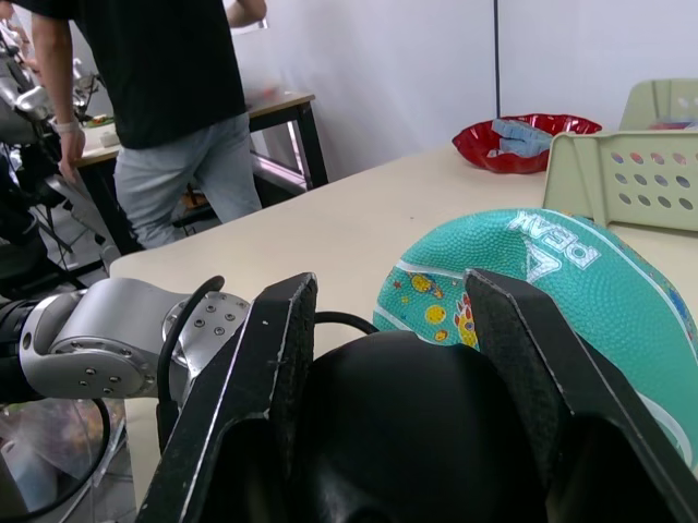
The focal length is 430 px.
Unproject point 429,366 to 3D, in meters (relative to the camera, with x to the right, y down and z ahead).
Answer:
(0.014, 0.020, 0.078)

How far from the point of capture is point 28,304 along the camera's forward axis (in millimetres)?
280

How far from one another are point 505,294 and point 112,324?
23.1 cm

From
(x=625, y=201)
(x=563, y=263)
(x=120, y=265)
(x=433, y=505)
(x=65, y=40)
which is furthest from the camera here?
(x=65, y=40)

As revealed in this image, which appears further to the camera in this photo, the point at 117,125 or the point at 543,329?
the point at 117,125

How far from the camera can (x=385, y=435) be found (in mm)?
67

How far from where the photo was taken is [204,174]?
1.255 meters

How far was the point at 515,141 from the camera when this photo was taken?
0.725 m

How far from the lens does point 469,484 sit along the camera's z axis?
0.061 meters

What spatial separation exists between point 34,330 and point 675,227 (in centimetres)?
56.0

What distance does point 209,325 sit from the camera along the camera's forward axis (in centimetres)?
24.0

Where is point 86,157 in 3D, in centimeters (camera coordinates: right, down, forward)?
(-77.1, -29.1, 122.5)

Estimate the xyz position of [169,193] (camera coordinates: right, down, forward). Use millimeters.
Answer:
(-531, -187, 1241)

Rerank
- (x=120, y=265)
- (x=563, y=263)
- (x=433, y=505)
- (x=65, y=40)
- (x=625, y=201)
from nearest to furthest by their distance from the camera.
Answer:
(x=433, y=505)
(x=563, y=263)
(x=625, y=201)
(x=120, y=265)
(x=65, y=40)

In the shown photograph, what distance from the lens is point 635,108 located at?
60.1 centimetres

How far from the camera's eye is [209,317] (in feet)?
0.797

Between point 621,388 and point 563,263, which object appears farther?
point 563,263

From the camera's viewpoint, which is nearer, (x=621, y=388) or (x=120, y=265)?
(x=621, y=388)

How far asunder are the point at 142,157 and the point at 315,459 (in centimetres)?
122.1

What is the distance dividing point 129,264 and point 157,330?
1.641 ft

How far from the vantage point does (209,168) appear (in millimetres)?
1237

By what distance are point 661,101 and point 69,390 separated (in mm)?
746

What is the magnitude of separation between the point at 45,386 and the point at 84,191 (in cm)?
125.6
